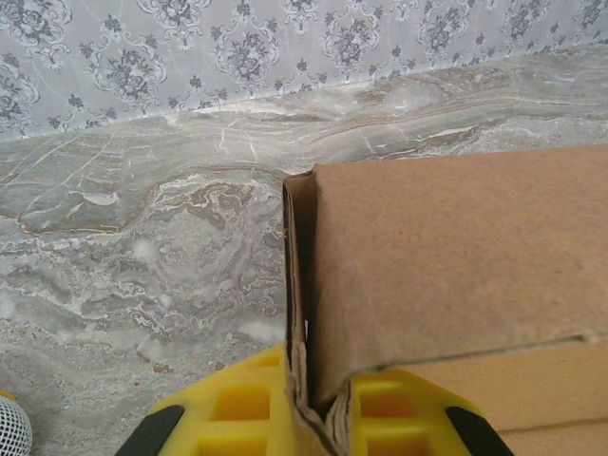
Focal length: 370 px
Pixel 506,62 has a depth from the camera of 45 cm.
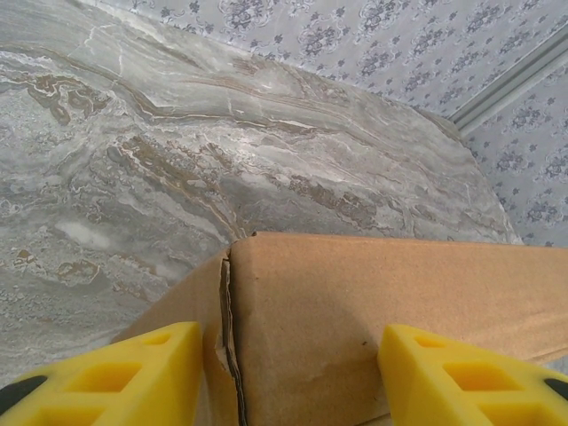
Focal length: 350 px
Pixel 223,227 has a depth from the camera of 29 cm.
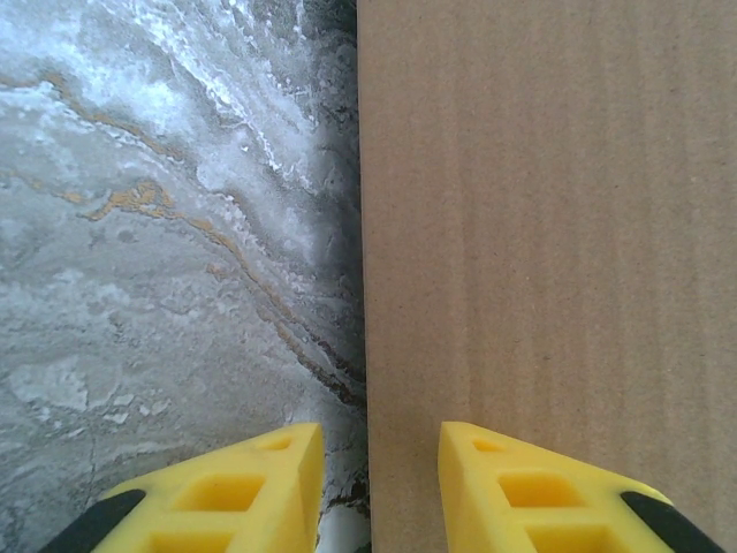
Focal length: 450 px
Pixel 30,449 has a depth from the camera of 7 cm.
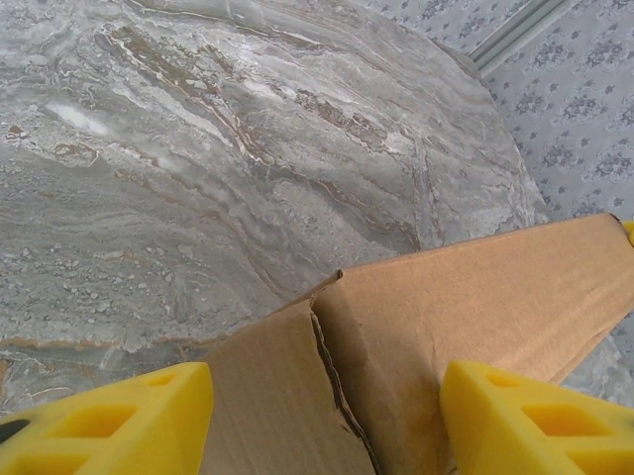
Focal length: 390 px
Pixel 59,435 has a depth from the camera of 6 cm.
